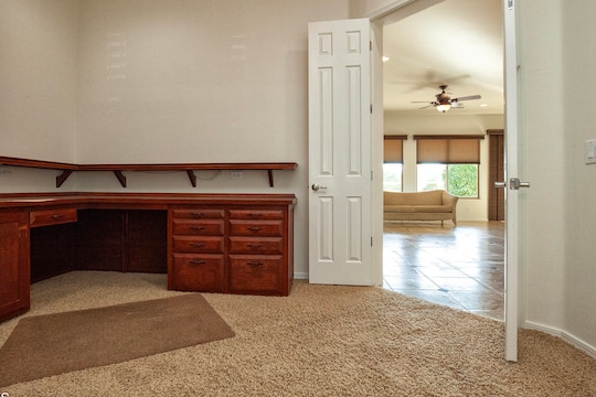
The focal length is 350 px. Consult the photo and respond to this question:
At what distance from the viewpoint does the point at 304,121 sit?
3336 millimetres

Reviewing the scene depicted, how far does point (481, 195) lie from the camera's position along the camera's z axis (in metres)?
9.36

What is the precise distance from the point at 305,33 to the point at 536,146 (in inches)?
86.9

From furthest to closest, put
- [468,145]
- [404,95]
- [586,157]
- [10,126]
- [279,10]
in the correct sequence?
[468,145], [404,95], [279,10], [10,126], [586,157]

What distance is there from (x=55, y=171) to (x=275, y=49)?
2.46 meters

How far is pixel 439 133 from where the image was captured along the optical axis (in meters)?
9.32

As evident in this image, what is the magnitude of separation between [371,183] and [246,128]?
131 centimetres

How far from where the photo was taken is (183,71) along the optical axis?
11.2 ft

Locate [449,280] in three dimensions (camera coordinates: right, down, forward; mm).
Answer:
(1392, 752, 3330)

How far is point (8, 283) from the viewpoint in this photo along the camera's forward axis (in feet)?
6.95

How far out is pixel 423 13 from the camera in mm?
4101

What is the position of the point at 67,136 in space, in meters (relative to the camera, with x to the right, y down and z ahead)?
(-2.32, -0.63, 3.40)

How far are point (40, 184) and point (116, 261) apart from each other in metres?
1.00

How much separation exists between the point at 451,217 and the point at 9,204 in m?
8.23

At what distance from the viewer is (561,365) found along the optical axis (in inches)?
69.8

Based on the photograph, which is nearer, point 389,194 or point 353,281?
point 353,281

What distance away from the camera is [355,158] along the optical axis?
303cm

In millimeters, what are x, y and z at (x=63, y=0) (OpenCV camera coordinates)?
(-2322, -1961, 3278)

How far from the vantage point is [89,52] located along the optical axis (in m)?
3.47

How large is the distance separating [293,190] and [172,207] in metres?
1.14

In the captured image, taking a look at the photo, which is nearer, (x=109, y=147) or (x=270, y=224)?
(x=270, y=224)

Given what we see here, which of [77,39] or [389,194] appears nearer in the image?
[77,39]

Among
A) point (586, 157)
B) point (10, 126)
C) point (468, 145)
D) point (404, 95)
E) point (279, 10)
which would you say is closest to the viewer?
point (586, 157)
